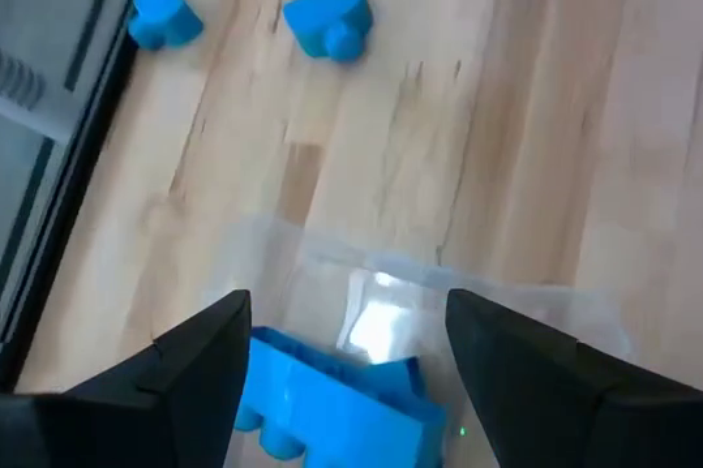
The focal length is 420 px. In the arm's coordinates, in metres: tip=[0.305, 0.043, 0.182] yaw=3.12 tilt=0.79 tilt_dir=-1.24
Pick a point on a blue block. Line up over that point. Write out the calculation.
Blue block: pixel (337, 403)
Spot straight below the gripper: (414, 359)
Error right in the image ~ -0.035 m
Error up in the image ~ -0.023 m
Image right, in the arm's axes = (cos(yaw), sin(yaw)) = (cos(3.12), sin(3.12)) = (-1.000, 0.022)
Image up, in the arm's axes = (-sin(yaw), cos(yaw)) = (-0.022, -1.000)
Move = error right * image right + error up * image up = -0.035 * (-1.000, 0.022) + (-0.023) * (-0.022, -1.000) = (0.036, 0.022) m
Goal = tip + move = (0.305, 0.043) + (0.036, 0.022) = (0.341, 0.065) m
Length of the move = sqrt(0.036**2 + 0.022**2) = 0.042 m
Lined up already (within 0.02 m)? 0.042 >= 0.02, so no
